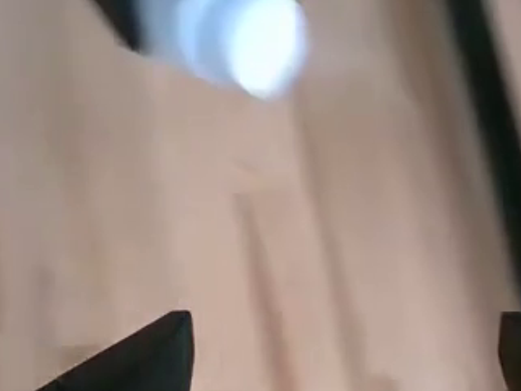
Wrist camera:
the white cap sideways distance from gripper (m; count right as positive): -0.038
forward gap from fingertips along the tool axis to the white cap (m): 0.087
